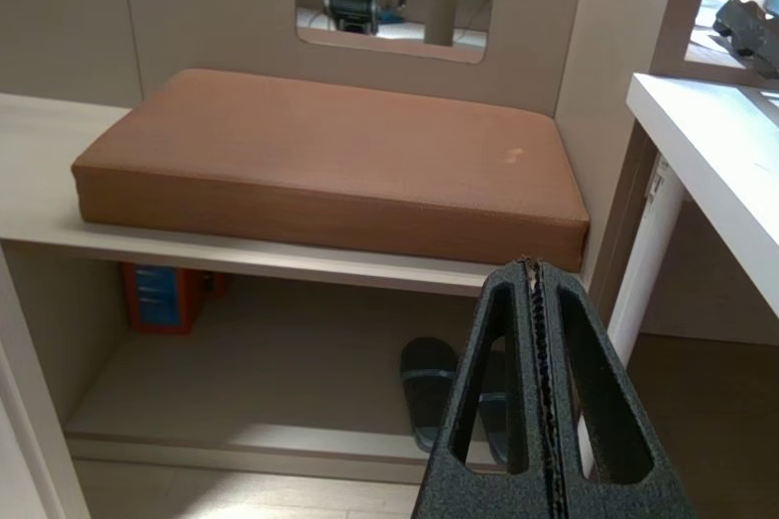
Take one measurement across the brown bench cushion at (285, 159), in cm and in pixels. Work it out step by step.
Real span: about 64.6 cm
Endpoints: (96, 140), (577, 190)
Apparent span = sqrt((577 - 96)^2 + (190 - 140)^2) = 484 px
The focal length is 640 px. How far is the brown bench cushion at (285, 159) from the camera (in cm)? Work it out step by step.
Distance = focal length * real span / apparent span = 640 * 64.6 / 484 = 85.4 cm
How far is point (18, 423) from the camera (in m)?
0.69
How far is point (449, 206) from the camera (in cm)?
82.7
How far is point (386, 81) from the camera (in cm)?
114.0
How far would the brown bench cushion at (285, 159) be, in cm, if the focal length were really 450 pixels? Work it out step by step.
Distance = focal length * real span / apparent span = 450 * 64.6 / 484 = 60.1 cm
